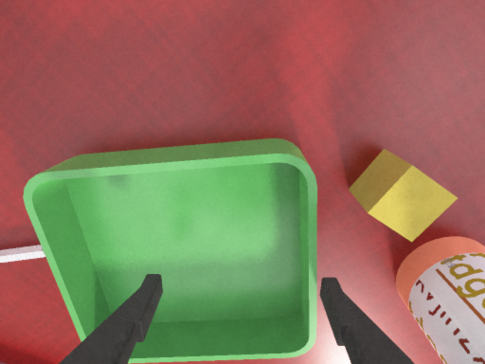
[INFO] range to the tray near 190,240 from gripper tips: 1.5 in
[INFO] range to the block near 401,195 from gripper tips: 3.3 in
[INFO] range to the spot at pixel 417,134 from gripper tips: 4.4 in
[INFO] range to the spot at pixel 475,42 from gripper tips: 5.9 in
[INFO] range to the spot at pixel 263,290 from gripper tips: 1.4 in
